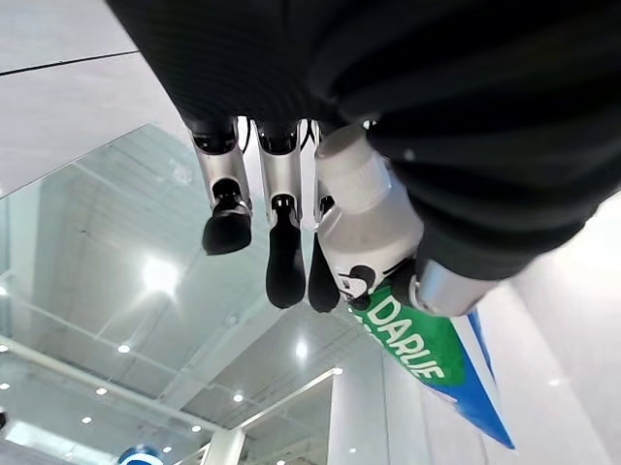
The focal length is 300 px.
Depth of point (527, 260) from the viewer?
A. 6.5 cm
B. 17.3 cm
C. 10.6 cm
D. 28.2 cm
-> A.
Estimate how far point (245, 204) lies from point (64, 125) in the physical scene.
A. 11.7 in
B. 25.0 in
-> B.
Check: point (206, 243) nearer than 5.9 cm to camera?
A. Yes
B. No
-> B.
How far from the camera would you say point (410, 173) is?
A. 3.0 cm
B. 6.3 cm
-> B.
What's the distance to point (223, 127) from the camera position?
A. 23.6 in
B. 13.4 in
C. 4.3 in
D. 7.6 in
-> C.
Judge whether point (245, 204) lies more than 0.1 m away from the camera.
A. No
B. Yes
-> B.
